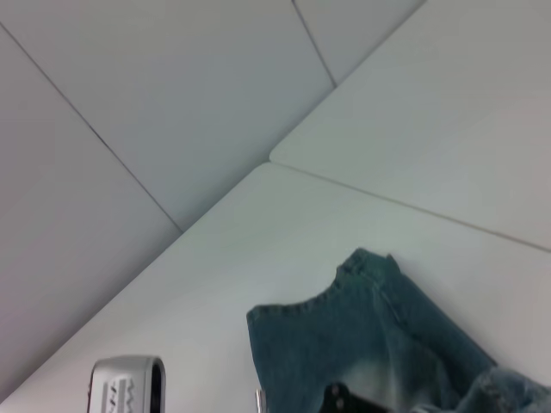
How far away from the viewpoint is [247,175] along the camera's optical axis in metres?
0.934

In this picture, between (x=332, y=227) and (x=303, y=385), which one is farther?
(x=332, y=227)

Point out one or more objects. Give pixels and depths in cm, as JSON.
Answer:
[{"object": "shorts", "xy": [344, 336], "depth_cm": 54.2}]

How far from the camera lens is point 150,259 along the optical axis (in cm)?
87.7

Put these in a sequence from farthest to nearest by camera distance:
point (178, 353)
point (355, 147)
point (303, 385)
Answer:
point (355, 147)
point (178, 353)
point (303, 385)

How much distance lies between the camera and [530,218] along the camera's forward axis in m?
0.532

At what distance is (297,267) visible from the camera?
66.5 cm

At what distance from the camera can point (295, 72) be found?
921 mm

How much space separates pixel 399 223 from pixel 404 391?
8.76 inches

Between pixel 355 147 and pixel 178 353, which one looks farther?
pixel 355 147

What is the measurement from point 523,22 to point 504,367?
0.576 metres

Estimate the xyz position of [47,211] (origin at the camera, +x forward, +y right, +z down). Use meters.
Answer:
(0.761, -0.337, 0.005)

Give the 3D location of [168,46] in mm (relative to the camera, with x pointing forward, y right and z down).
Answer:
(781, -167, -241)

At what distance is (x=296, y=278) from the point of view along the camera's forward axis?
65.0cm

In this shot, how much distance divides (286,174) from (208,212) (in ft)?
0.489

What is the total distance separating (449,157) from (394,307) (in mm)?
239

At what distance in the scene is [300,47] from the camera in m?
0.910

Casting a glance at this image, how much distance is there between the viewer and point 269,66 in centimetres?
88.8
